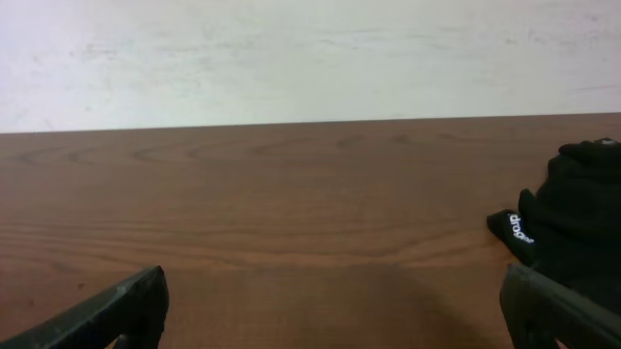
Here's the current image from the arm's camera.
(1) What is the forward (approach-axis) distance from the jaw tips to the black fabric at column 596, row 212 (millimetres)? Roughly is fine.
Solution: 194
(2) What's the sideways correction so the jaws line up with the black fabric at column 596, row 212 (millimetres)? Roughly is fine. Use signs: + is right.
Solution: +242
